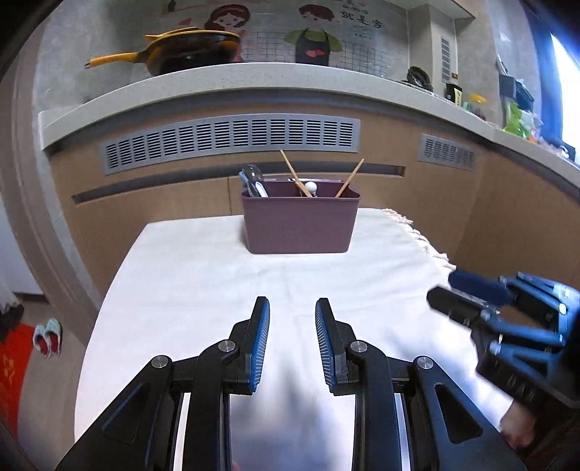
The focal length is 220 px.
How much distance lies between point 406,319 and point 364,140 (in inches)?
15.24

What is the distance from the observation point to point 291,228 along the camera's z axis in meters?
0.351

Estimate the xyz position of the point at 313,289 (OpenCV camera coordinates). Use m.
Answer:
(0.033, 0.063, 0.312)

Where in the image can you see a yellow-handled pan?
(189, 47)

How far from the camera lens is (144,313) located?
25.2cm

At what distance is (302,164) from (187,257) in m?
0.304

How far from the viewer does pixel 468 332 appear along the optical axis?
0.741ft

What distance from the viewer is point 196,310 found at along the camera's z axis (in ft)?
0.881

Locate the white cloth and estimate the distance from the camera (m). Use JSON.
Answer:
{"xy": [218, 283], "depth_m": 0.315}

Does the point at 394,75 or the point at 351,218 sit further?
the point at 394,75

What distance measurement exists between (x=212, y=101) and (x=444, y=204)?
0.720 m

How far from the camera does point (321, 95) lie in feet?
1.245

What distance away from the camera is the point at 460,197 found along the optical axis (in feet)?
1.969

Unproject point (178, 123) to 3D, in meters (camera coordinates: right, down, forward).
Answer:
(-0.222, -0.241, 0.355)

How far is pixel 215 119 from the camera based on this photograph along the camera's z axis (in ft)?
1.214

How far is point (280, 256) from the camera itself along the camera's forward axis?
14.68 inches

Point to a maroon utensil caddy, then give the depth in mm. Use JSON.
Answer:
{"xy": [299, 226], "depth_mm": 351}

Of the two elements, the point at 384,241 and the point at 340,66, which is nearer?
the point at 384,241

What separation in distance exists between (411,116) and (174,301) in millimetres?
628

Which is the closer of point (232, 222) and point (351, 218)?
point (351, 218)
